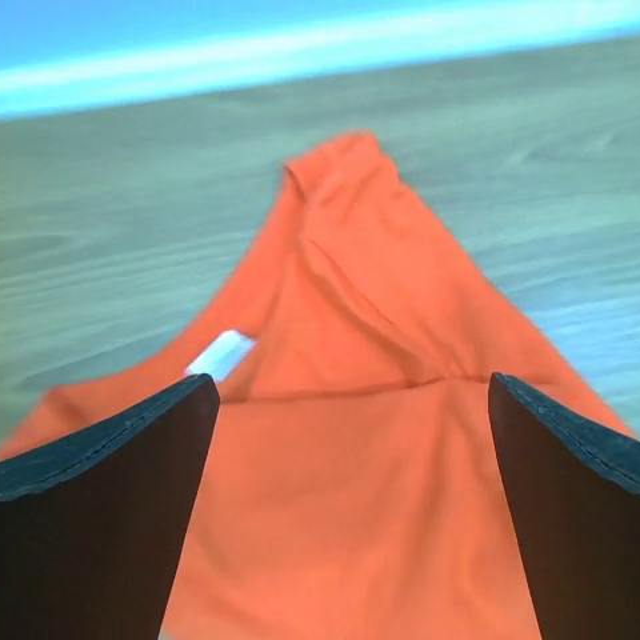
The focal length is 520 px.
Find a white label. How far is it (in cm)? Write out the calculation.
Position in the image: (224, 354)
Edge pixels: (209, 345), (232, 368)
Span in the image = √((232 − 209)² + (368 − 345)²) = 33 px
True span ≈ 1.7 cm
Distance = focal length × true span ÷ span in the image = 520 × 1.7 ÷ 33 = 26.8 cm
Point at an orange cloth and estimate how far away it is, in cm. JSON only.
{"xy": [351, 519], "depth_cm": 25.1}
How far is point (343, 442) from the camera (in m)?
0.257
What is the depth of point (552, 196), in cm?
27.6
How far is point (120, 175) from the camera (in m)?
0.273
